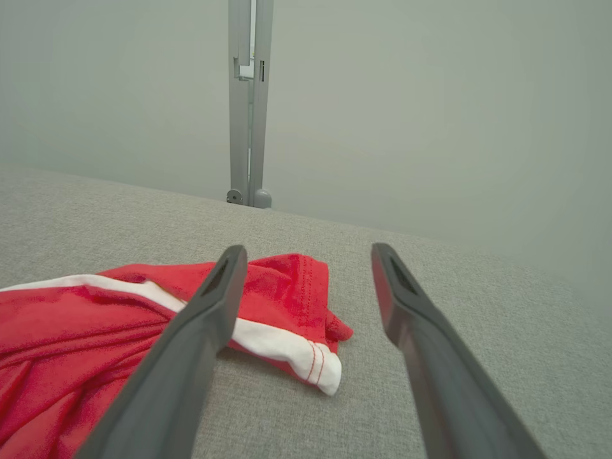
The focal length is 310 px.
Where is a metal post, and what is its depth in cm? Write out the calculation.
Position in the image: (249, 102)
Opposite edges: (229, 103), (267, 104)
Size in the image = √((267 − 229)² + (104 − 103)²) = 38 px
Actual size ≈ 7.6 cm
Distance from the camera = focal length × actual size / size in the image = 310 × 7.6 / 38 = 62.0 cm
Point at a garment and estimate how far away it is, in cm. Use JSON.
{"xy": [49, 337], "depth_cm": 15.8}
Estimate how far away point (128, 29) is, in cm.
58.6
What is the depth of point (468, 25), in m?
0.502
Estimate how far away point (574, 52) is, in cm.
49.2
